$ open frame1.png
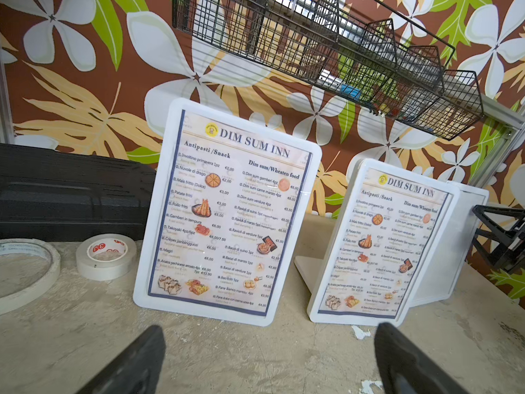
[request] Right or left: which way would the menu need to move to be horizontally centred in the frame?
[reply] left
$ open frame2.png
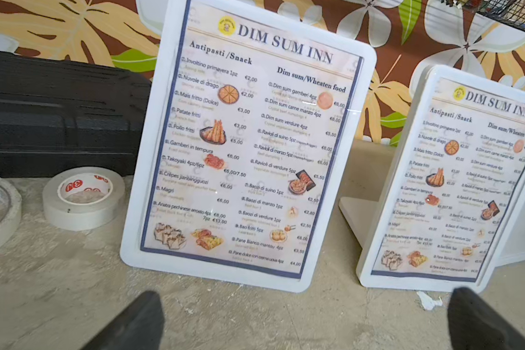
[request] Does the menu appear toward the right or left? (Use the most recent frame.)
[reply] right
